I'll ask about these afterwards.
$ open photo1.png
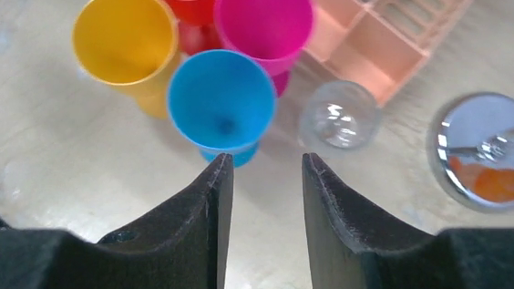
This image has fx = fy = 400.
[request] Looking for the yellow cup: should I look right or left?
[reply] left
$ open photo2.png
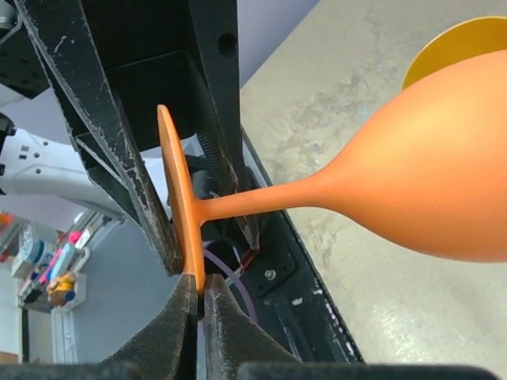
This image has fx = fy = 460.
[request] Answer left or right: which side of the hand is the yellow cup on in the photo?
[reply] right
